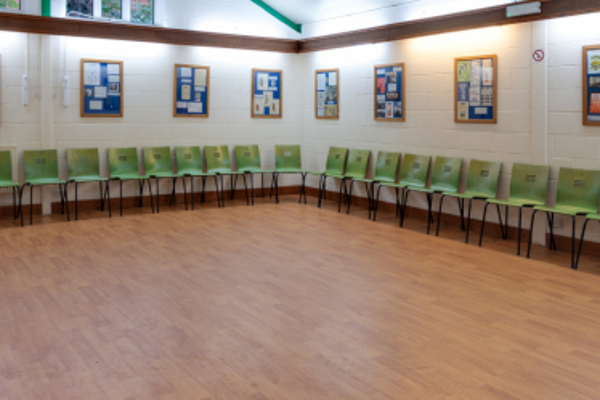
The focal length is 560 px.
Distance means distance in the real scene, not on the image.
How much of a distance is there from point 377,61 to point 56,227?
511 cm

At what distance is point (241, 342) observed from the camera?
3.79 m

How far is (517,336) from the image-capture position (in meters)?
4.05

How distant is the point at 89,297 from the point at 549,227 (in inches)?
189

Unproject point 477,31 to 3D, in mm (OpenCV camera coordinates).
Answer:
(2223, -2158, 7066)

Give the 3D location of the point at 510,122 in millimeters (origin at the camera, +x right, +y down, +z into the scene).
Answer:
(2479, -956, 6836)

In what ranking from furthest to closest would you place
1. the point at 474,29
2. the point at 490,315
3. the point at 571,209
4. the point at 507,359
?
the point at 474,29 > the point at 571,209 > the point at 490,315 > the point at 507,359

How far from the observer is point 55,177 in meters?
7.52

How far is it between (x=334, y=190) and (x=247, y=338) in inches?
228

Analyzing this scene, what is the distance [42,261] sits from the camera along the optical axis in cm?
550

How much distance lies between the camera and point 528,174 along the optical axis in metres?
6.53

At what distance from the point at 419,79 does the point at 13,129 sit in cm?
564

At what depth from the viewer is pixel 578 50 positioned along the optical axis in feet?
20.0

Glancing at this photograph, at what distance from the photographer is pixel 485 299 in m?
4.79

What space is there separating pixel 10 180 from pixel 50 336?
162 inches

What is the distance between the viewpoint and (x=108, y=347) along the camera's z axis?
3646 mm

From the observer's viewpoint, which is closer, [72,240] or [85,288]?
[85,288]

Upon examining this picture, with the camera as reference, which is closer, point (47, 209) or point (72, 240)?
point (72, 240)

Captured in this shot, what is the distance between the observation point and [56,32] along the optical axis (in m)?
7.36

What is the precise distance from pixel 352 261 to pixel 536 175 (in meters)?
2.35

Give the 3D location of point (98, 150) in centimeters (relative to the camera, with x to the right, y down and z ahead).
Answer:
(-296, -75, 802)

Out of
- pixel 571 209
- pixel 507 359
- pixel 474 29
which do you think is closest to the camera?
pixel 507 359

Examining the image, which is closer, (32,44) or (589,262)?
(589,262)
